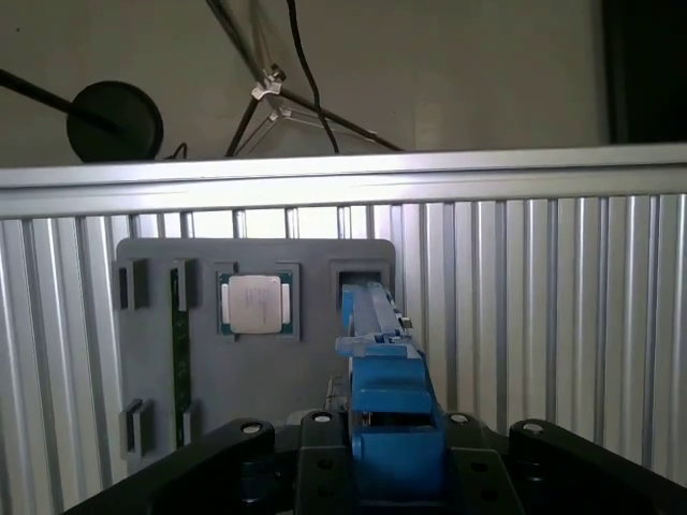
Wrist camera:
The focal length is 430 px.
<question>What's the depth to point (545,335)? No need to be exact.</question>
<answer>That's 337 millimetres.</answer>
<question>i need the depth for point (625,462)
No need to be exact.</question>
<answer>Somewhere near 93 millimetres.</answer>
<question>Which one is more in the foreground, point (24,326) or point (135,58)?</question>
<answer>Point (24,326) is nearer.</answer>
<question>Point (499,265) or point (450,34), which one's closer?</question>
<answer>Point (499,265), it seems.</answer>
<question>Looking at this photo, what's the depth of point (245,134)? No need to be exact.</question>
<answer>Somewhere near 1104 millimetres.</answer>
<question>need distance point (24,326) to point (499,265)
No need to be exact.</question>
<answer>Straight line: 373 millimetres.</answer>
